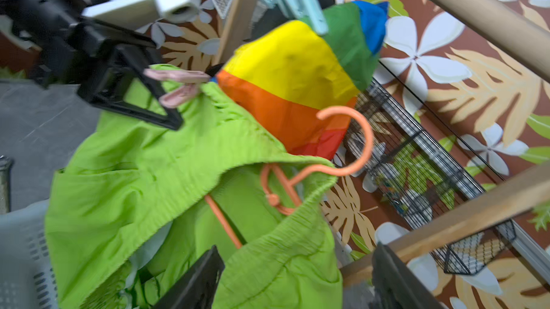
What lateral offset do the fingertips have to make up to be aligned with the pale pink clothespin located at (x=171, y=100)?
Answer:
Probably 4.5 inches left.
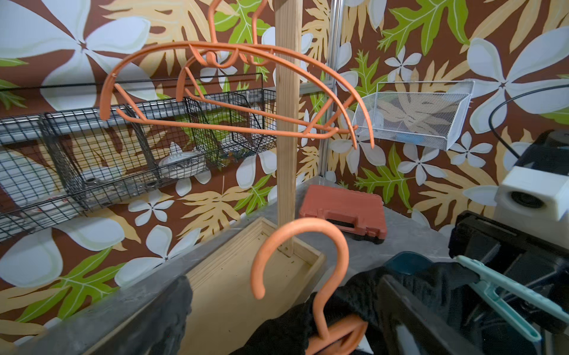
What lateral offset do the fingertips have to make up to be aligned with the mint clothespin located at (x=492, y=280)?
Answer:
Probably 6.5 inches right.
